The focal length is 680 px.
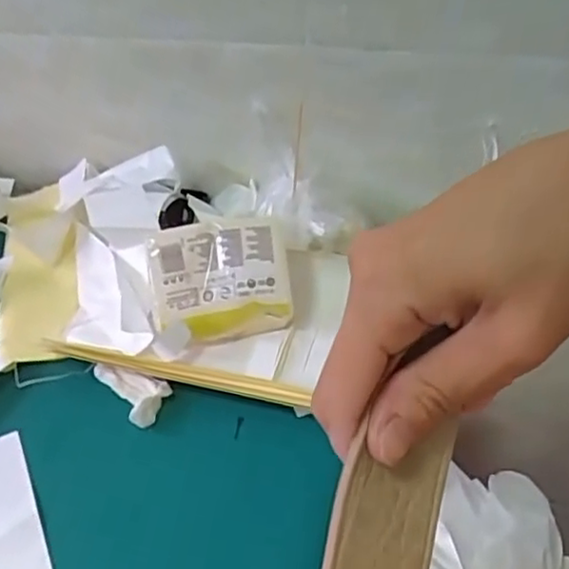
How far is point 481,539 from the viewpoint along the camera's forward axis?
47.1cm

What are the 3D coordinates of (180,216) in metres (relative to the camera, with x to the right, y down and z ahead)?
(-0.114, -0.075, 0.748)

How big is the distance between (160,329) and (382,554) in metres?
0.41

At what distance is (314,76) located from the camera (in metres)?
0.64

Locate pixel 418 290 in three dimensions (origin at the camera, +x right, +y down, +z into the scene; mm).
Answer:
(39, 2, 202)

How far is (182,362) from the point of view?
22.69 inches

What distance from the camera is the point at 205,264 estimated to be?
605 millimetres

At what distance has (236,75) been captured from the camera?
2.105ft

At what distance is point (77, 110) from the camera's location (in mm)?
759

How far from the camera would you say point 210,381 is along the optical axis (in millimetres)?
558

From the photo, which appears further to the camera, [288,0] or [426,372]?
[288,0]

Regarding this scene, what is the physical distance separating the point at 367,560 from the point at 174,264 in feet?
1.36

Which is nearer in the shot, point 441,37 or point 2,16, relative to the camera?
point 441,37

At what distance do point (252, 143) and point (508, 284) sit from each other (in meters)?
0.53

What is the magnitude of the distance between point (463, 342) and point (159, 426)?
386 mm

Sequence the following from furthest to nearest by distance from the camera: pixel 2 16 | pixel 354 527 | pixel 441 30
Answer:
pixel 2 16 > pixel 441 30 > pixel 354 527

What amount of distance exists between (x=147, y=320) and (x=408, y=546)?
0.42 meters

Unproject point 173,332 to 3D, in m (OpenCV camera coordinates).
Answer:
(-0.096, 0.042, 0.593)

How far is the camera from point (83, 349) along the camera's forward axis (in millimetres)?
591

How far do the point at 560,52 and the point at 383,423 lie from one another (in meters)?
0.47

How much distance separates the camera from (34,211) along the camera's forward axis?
2.549 ft

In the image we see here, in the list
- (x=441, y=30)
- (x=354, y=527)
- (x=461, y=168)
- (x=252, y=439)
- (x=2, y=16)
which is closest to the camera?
(x=354, y=527)

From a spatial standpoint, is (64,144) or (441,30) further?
(64,144)
